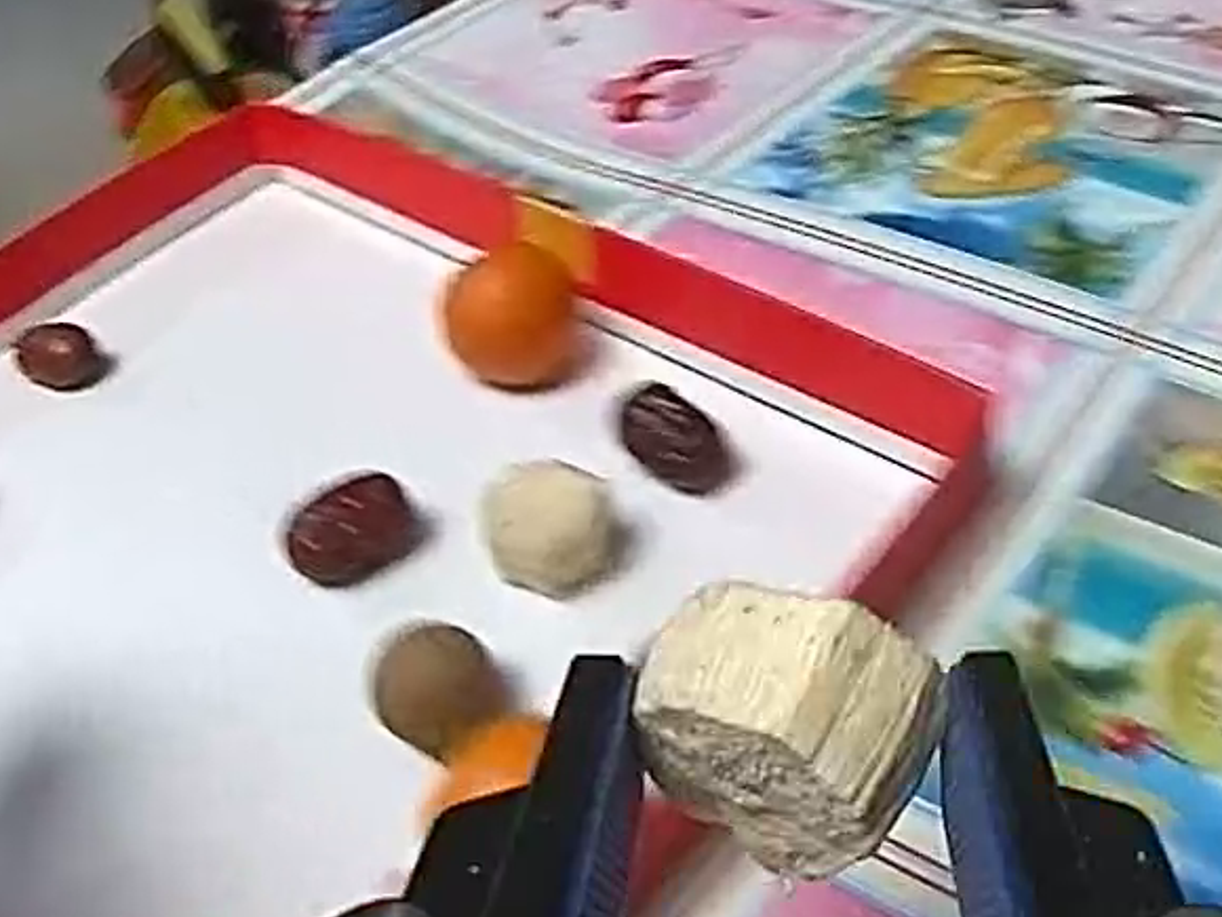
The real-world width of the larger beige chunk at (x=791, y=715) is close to 1 in.
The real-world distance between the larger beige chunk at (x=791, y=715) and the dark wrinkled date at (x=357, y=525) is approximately 6 in.
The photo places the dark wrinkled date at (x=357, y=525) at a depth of 9 in.
